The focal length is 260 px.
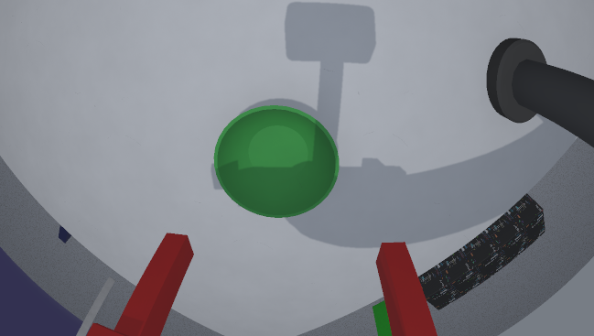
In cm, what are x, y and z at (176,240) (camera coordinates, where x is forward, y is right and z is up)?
(12.0, -6.3, -3.8)

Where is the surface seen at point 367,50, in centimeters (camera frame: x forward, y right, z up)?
(19.5, 5.9, 9.9)

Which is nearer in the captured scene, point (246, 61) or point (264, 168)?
point (246, 61)

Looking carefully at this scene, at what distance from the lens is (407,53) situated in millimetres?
194

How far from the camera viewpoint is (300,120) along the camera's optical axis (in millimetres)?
209

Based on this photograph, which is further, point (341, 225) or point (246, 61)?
point (341, 225)

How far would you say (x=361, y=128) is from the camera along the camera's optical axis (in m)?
0.23

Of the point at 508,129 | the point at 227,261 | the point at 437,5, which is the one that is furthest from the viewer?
the point at 227,261

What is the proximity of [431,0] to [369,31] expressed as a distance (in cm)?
6.8

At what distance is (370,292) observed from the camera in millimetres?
346

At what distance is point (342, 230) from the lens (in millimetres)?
285

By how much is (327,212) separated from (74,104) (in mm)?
321

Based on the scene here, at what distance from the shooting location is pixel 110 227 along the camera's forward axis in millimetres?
297

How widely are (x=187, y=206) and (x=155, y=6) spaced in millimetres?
213

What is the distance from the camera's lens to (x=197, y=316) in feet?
1.30

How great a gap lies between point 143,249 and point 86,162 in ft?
0.49

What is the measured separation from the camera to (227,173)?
225 millimetres

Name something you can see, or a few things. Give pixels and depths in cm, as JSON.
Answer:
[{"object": "bowl", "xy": [276, 161], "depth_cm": 24.1}]
